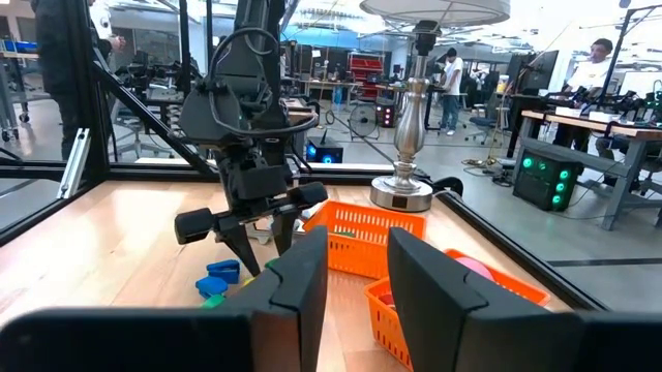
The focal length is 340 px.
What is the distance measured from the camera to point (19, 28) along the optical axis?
3784 mm

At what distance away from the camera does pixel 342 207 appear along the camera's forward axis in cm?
49.8

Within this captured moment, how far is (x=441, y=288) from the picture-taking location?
68mm

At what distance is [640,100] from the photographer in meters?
2.90

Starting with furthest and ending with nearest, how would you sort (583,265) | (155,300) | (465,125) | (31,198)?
(465,125)
(583,265)
(31,198)
(155,300)

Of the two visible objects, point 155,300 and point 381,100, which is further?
point 381,100

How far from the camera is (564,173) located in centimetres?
296.5

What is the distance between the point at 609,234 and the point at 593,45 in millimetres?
1877

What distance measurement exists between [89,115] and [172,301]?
0.50 m

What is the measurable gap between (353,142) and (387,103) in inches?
32.44

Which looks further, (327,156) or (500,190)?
(500,190)

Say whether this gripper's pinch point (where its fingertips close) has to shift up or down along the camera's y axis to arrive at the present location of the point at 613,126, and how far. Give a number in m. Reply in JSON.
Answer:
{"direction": "up", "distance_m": 0.388}

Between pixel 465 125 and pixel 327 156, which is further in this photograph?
pixel 465 125

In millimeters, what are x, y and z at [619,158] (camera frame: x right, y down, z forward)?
(2814, -256, 3244)

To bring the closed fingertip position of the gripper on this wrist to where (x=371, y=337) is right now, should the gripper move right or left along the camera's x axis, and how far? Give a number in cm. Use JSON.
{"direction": "right", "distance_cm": 3.0}

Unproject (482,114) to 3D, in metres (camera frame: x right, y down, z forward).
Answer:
(2.099, -0.977, 4.622)

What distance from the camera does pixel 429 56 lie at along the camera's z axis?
25.45 inches

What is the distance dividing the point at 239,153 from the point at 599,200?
13.518ft

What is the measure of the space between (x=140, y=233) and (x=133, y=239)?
19 millimetres

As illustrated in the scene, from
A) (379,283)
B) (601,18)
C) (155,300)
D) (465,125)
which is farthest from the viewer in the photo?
(465,125)

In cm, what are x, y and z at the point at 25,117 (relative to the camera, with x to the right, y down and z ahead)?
(-363.7, -80.6, 397.2)

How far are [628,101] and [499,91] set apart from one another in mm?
1360

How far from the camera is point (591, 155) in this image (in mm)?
2992

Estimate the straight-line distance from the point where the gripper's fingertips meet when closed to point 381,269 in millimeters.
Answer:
323

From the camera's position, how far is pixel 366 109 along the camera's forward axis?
4535 mm

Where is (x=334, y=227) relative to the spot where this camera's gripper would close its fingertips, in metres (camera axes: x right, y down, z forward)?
(-0.004, 0.045, 0.392)

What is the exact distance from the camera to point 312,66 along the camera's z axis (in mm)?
4144
